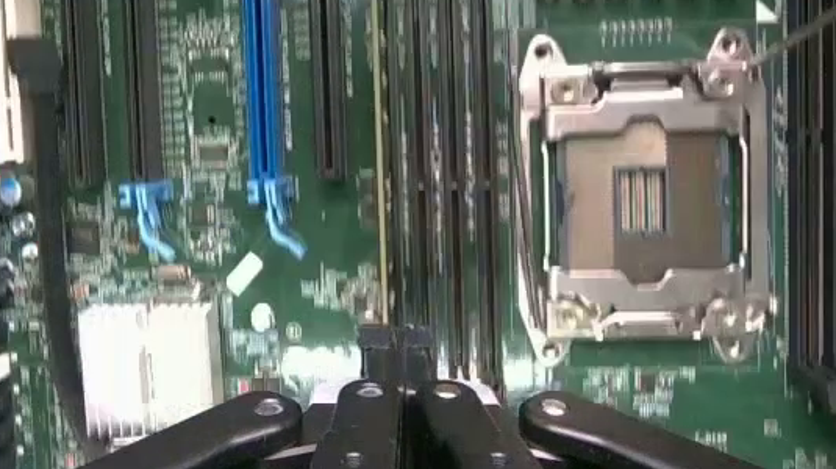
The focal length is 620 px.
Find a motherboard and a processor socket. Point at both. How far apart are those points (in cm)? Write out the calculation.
Motherboard: at (403, 42), depth ≈ 19.5 cm
Processor socket: at (643, 153), depth ≈ 18.8 cm
Difference across the image ≈ 8.1 cm
Depth difference = 19.5 − 18.8 = 0.7 cm
Distance = √(difference across the image² + depth difference²) = √(8.1² + 0.7²) = 8.1 cm
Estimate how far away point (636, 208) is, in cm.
19.0
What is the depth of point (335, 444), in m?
0.089
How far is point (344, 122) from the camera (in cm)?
19.9
